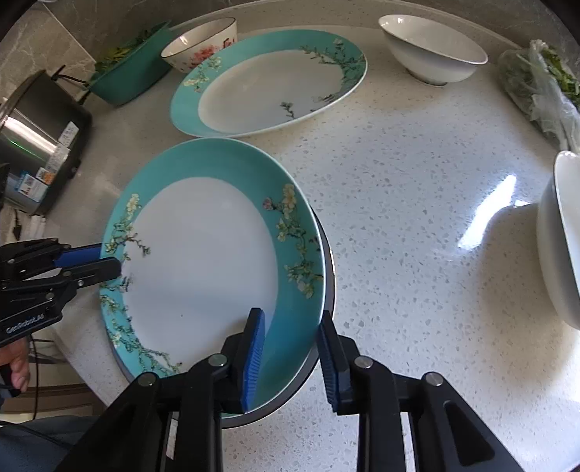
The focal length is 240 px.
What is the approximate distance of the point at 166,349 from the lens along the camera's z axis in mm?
144

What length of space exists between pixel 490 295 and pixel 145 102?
53.0 centimetres

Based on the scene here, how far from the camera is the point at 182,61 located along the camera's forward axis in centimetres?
27.4

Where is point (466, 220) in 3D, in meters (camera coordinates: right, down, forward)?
(0.140, -0.015, 0.152)

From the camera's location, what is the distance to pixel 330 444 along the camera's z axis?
0.369 ft

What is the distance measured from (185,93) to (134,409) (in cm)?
31.5

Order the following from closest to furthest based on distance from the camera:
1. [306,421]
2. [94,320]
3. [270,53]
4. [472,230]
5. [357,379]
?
1. [357,379]
2. [306,421]
3. [472,230]
4. [94,320]
5. [270,53]

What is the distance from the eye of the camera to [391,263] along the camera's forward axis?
0.154 m

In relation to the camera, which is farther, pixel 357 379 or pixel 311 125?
pixel 311 125

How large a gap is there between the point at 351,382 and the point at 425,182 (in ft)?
0.535

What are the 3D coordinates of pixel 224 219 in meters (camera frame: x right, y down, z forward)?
(-0.045, -0.012, 0.161)

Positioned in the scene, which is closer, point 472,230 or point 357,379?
point 357,379

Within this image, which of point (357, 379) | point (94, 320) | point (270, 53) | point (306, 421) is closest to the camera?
point (357, 379)

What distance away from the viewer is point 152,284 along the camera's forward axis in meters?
0.164

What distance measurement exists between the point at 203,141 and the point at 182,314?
128 mm

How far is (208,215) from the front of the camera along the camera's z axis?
0.165 metres

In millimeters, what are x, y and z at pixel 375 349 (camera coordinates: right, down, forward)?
(56, 72, 135)

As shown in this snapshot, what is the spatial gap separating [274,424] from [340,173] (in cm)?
19.5

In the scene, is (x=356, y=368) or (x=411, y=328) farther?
(x=411, y=328)

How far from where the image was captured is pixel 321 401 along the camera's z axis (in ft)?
0.417

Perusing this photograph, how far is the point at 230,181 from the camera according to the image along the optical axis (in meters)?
0.163

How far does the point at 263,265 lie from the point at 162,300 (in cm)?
8.7

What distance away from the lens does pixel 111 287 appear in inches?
6.43
